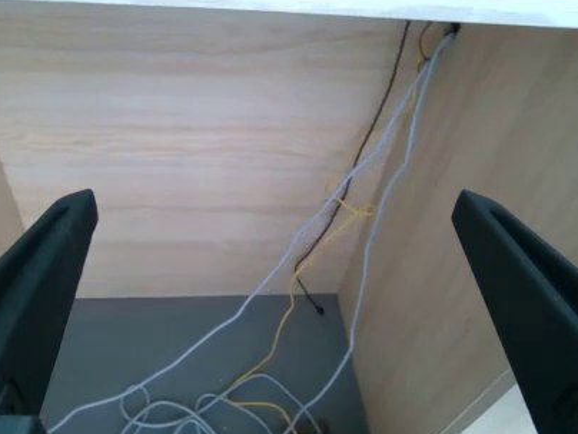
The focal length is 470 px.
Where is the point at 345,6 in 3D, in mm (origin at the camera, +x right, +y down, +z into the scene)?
(27, -101, 238)

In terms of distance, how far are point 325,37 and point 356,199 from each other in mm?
360

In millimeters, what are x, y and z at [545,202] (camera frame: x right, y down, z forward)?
(287, -15, 575)

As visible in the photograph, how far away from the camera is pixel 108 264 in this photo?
107.4 cm

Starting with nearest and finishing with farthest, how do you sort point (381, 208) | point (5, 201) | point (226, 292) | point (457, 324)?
point (457, 324) < point (5, 201) < point (381, 208) < point (226, 292)

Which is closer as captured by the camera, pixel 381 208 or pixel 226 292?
pixel 381 208

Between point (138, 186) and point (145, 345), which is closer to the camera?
point (138, 186)

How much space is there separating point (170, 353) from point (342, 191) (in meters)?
0.529

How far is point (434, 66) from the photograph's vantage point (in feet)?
2.621

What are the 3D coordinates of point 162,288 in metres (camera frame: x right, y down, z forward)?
(-0.310, 0.178, 1.161)

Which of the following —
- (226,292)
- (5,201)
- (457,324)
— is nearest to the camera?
(457,324)

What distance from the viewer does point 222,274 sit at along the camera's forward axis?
115.4cm

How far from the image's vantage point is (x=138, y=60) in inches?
29.68

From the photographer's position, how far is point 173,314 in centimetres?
114.8

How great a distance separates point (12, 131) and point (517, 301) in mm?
887

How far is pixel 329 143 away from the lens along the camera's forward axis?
92.5cm

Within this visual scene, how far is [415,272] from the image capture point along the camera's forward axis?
33.97 inches

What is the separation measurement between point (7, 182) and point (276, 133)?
1.675 feet

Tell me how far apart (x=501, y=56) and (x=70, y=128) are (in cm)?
67.3

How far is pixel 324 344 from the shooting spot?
45.54 inches

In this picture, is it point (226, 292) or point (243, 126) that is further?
point (226, 292)

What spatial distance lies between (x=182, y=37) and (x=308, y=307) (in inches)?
28.35

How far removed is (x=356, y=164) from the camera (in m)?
0.959
